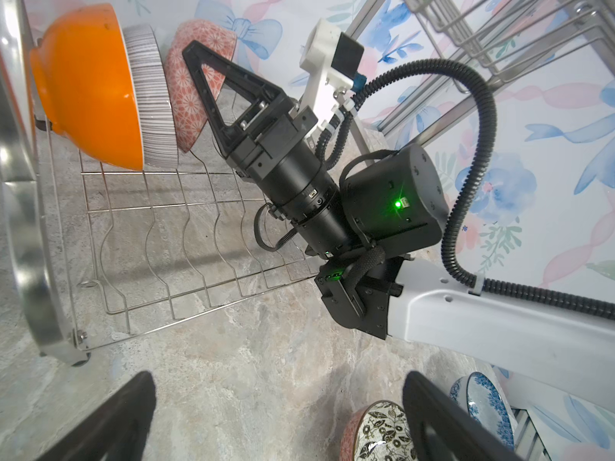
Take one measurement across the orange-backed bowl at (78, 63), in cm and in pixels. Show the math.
Physical size ≈ 6.8 cm
Edge pixels: (42, 102), (132, 84)
Size in pixels = √((132 − 42)² + (102 − 84)²) = 92 px
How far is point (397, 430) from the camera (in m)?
0.322
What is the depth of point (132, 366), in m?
0.238
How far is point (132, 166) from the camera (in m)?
0.221
